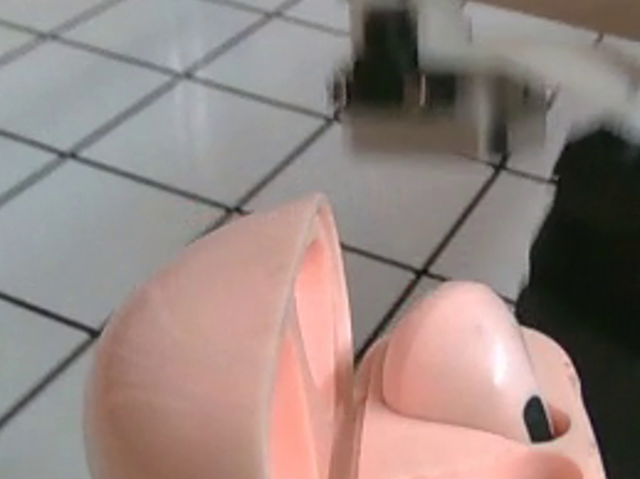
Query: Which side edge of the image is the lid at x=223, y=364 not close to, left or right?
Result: right
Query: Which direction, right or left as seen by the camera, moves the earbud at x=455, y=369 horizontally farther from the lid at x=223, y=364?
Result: right
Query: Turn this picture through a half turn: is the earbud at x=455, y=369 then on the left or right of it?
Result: left
